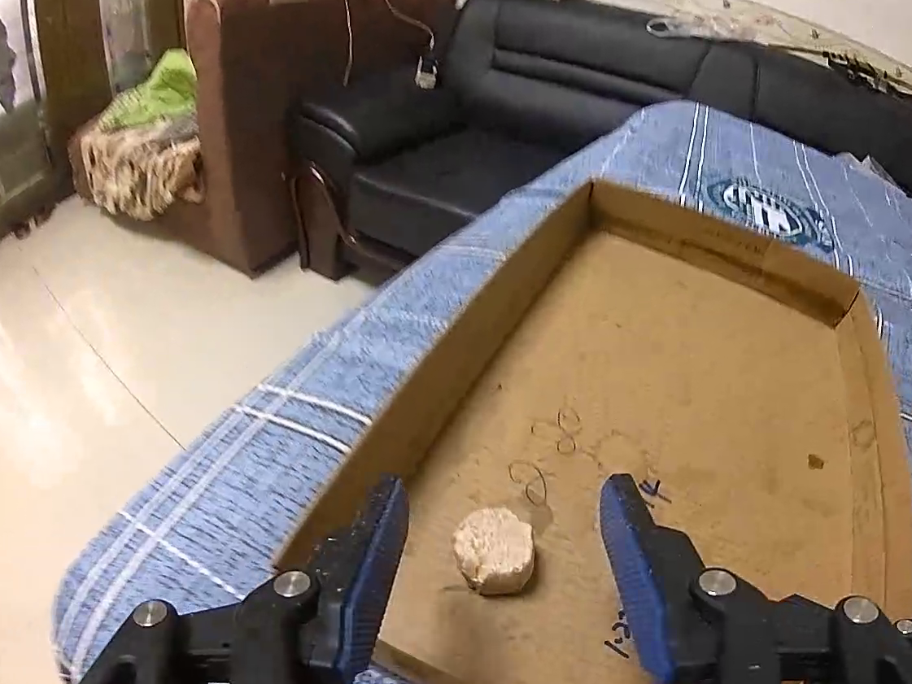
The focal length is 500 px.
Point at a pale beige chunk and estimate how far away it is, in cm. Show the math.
Pixel: (494, 551)
Edges: (453, 555), (535, 548)
Size in pixels = √((535 − 453)² + (555 − 548)²) = 82 px
True size ≈ 2.6 cm
Depth = focal length × true size ÷ size in pixels = 500 × 2.6 ÷ 82 = 15.9 cm
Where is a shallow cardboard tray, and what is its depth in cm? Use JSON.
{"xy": [866, 313], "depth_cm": 25.3}
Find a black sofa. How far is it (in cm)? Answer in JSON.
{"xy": [590, 77], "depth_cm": 127.1}
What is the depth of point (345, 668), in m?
0.065
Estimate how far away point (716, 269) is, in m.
0.313
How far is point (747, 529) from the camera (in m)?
0.177
